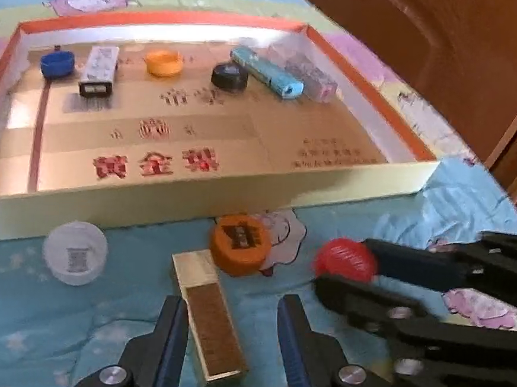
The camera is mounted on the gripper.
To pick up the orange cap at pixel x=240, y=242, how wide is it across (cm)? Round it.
Around 3 centimeters

